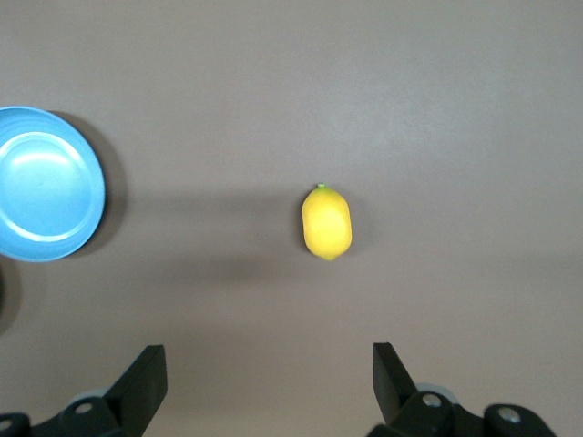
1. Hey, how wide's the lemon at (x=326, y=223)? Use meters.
Approximately 0.056 meters.
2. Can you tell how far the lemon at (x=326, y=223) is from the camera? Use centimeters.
Approximately 39.8 centimeters.
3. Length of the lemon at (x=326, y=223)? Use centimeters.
Approximately 9.1 centimeters.
